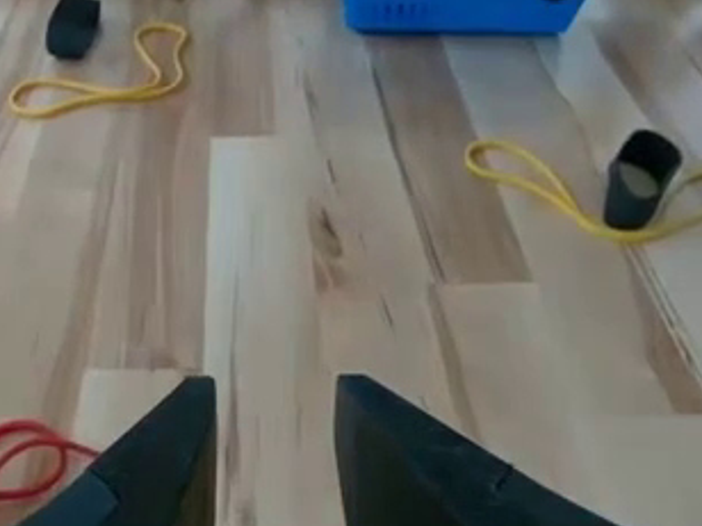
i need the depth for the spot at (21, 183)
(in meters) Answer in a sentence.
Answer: The camera sees the spot at (21, 183) at a depth of 0.330 meters.
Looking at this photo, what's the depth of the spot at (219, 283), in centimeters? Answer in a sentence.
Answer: Seen from the camera, the spot at (219, 283) lies at a depth of 29.7 centimeters.
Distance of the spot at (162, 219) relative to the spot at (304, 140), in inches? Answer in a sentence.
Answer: The Euclidean distance from the spot at (304, 140) to the spot at (162, 219) measures 3.5 inches.
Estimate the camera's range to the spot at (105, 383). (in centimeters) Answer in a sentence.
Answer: The camera is separated from the spot at (105, 383) by 25.6 centimeters.
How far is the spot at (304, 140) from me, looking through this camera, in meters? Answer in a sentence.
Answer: The spot at (304, 140) is at a depth of 0.371 meters.
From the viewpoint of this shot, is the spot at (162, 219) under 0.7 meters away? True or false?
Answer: True
